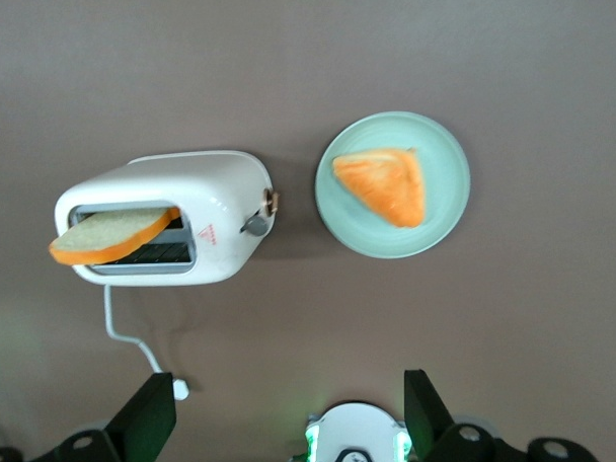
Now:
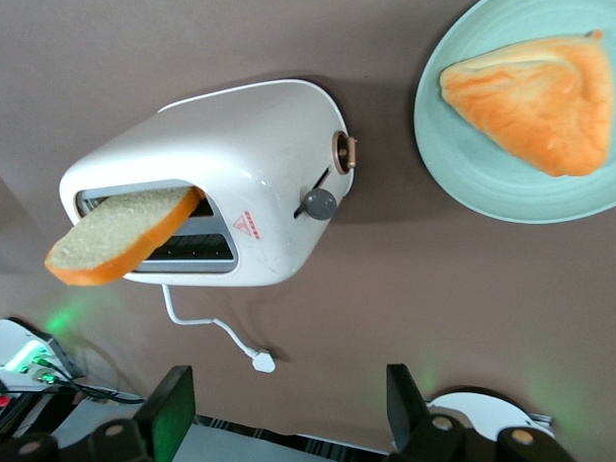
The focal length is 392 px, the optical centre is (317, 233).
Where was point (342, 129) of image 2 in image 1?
[269, 187]
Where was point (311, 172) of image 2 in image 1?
[251, 208]
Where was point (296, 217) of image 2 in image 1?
[241, 232]
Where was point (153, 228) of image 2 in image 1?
[144, 230]
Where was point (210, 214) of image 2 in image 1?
[180, 227]
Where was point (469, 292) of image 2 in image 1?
[350, 314]
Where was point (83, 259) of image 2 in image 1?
[89, 246]
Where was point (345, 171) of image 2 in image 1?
[270, 215]
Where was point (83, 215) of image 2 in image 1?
[71, 225]
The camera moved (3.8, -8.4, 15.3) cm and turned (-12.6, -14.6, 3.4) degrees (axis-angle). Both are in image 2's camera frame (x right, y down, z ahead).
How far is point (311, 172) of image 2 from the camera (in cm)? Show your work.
In image 1: (251, 208)
Lens distortion: small
Corrected for the turn = (251, 208) rotated by (12.6, 14.6, -3.4) degrees = (347, 120)
Shift in y = 120 − 172 = -52 px
Pixels from centre = 120 − 233 = -113 px
Depth = (focal length × move down − pixels from centre × move ahead) ÷ shift = (392 × (-8.4) − (-113) × 15.3) ÷ (-52) = (-3292.8 − (-1728.9)) ÷ (-52) = -1563.9 ÷ (-52) = 30.1 cm
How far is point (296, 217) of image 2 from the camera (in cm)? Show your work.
In image 1: (241, 232)
Lens distortion: small
Corrected for the turn = (241, 232) rotated by (12.6, 14.6, -3.4) degrees = (339, 146)
Shift in y = 146 − 217 = -71 px
Pixels from centre = 146 − 233 = -87 px
Depth = (focal length × move down − pixels from centre × move ahead) ÷ shift = (392 × (-8.4) − (-87) × 15.3) ÷ (-71) = (-3292.8 − (-1331.1)) ÷ (-71) = -1961.7 ÷ (-71) = 27.6 cm
